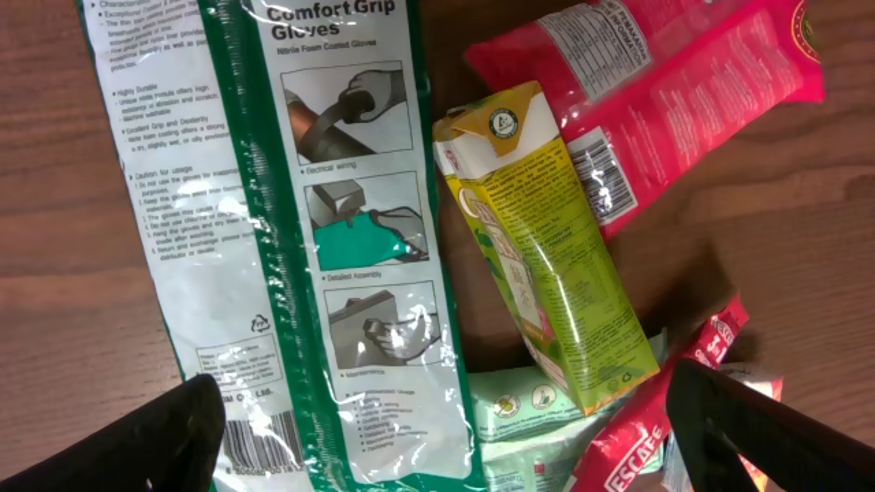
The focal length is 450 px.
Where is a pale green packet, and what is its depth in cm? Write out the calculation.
Pixel: (533, 412)
Endpoints: (479, 436), (608, 421)
Size in pixels = √((608 - 479)² + (436 - 421)²) = 130 px
Real size ≈ 6.8 cm
Distance = focal length × real size / size in pixels = 450 × 6.8 / 130 = 23.5 cm
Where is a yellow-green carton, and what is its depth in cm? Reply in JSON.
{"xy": [547, 246], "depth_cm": 16.9}
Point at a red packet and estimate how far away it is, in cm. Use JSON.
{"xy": [643, 438], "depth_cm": 21.8}
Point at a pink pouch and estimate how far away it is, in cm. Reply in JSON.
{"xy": [656, 82], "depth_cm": 18.7}
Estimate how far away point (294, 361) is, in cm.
20.5
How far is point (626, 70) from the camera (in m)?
0.184
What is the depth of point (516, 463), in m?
0.222
